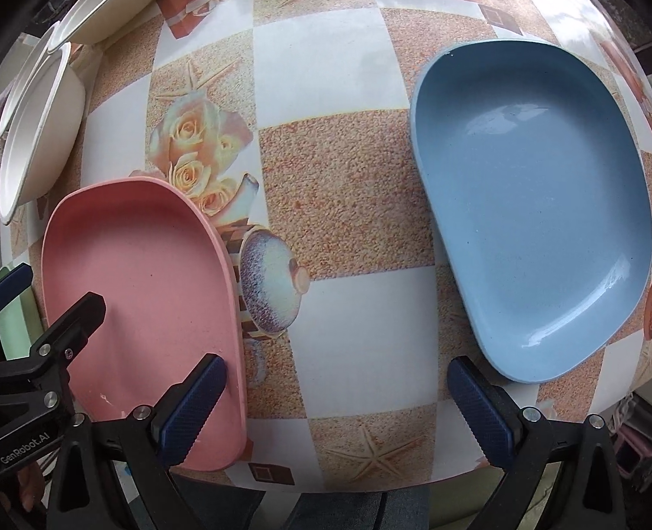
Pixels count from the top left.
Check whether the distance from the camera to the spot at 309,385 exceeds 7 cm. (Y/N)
Y

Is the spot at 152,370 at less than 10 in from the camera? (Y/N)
Y

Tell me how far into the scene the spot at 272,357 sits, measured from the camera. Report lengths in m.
0.126 m, roughly.

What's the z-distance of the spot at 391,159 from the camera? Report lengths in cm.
That's 10.9 cm.

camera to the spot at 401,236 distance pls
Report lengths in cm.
Close to 11.4 cm.

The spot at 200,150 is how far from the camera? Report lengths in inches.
Approximately 4.5 in.

